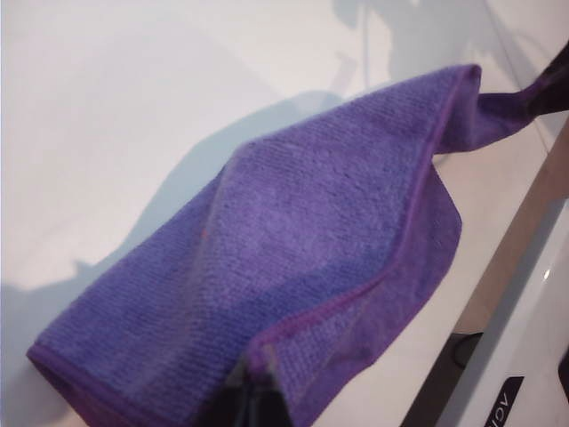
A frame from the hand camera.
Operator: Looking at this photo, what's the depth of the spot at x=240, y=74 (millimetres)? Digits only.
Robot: 249
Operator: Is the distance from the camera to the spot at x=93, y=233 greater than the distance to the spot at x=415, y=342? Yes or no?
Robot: no
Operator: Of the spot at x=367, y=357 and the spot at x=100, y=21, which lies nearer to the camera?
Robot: spot at x=100, y=21
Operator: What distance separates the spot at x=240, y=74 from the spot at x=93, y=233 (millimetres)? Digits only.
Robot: 127
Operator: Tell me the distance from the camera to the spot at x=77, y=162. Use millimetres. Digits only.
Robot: 195
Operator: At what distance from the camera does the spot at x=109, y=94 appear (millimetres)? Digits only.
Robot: 205
